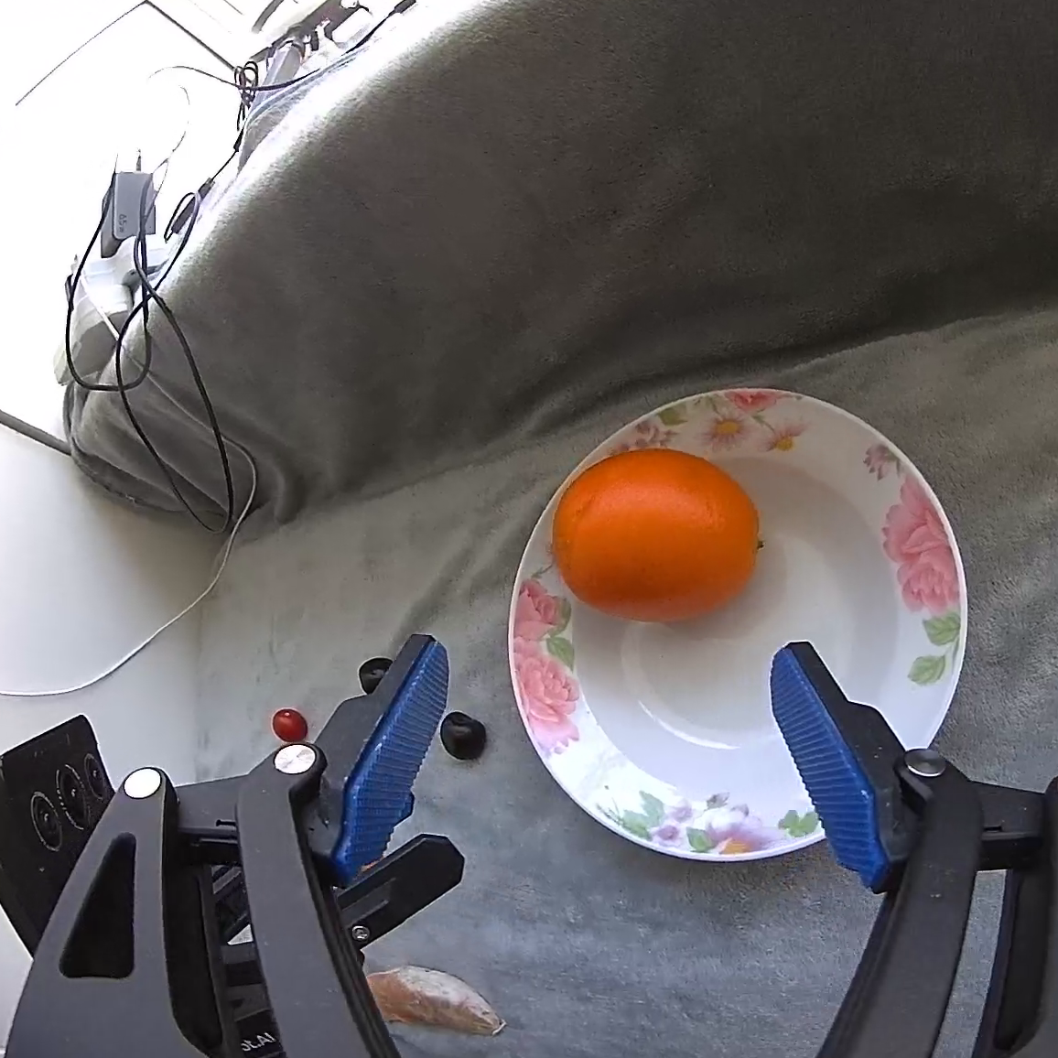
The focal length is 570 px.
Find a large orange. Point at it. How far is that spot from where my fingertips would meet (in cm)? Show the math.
Where the fingertips would meet: at (608, 657), depth ≈ 12.9 cm
Large orange: at (654, 537), depth ≈ 18.8 cm
Forward = object depth − fingertip depth = 18.8 − 12.9 = 5.9 cm
Right of the fingertips ≈ 1.6 cm
Down from the fingertips ≈ -2.4 cm
Total distance = √(forward² + right² + down²) = √(5.9² + 1.6² + (-2.4)²) = 6.6 cm
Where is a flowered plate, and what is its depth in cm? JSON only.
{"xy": [654, 727], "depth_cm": 21.7}
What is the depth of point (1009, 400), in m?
0.189
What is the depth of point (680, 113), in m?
0.156
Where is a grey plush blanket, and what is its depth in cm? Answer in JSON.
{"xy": [913, 178], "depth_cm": 16.5}
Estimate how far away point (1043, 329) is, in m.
0.189
